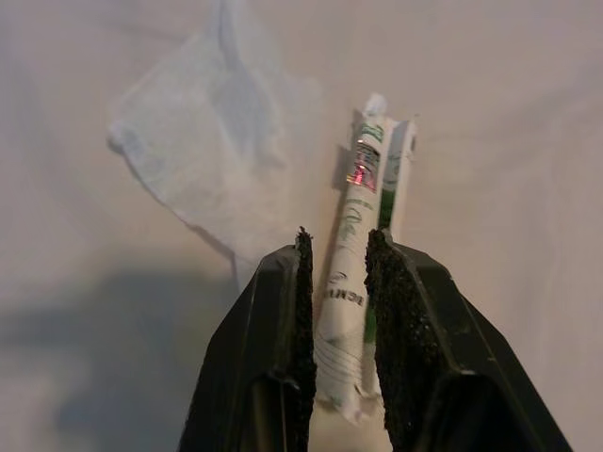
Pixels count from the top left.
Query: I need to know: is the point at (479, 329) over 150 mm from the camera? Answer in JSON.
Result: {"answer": false}
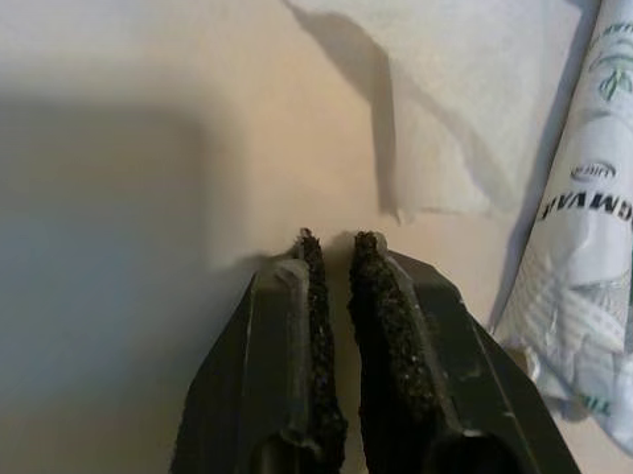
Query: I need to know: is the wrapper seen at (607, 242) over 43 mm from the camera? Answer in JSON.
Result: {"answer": true}
